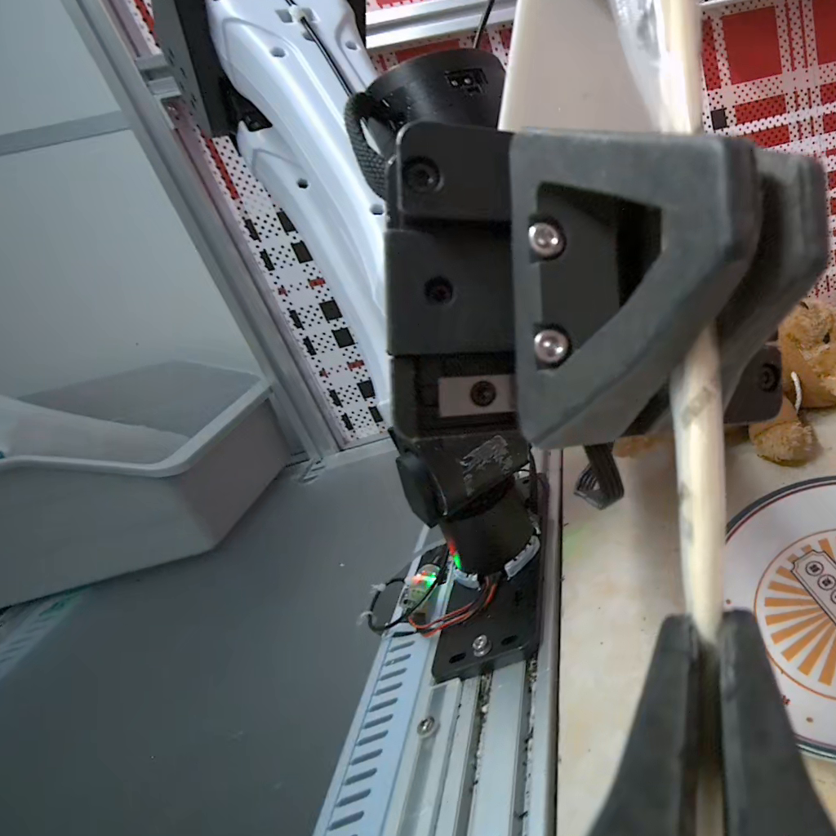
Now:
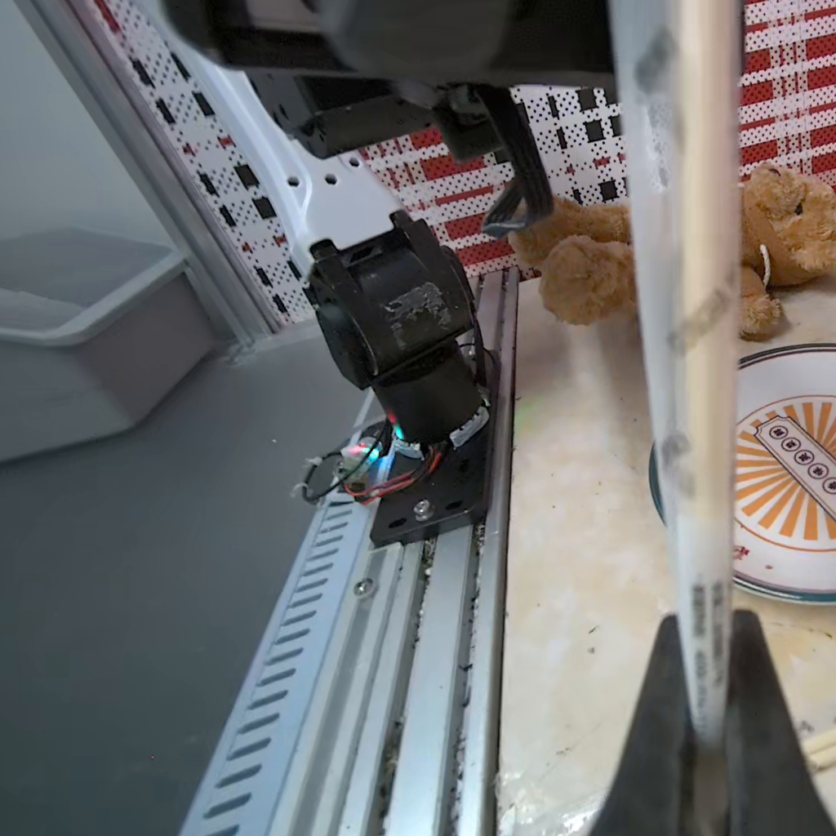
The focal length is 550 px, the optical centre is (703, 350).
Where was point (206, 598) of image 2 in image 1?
[281, 731]
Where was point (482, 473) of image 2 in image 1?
[534, 605]
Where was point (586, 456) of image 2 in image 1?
[631, 588]
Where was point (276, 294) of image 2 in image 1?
[344, 413]
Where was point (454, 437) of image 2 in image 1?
[508, 567]
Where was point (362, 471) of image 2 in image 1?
[424, 601]
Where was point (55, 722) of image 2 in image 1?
out of view
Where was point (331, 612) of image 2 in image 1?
[396, 752]
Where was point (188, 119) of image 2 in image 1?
[285, 265]
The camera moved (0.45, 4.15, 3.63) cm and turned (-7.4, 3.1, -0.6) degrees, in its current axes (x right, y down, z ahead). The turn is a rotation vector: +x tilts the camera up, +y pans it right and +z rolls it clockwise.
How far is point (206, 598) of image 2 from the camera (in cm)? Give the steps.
Same point in image 1: (281, 731)
Lens distortion: small, but non-square pixels can throw off triangulation
Depth by eye ≈ 33.5 cm
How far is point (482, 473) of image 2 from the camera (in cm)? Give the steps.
Same point in image 1: (534, 605)
Lens distortion: small, but non-square pixels can throw off triangulation
Depth by eye ≈ 37.9 cm
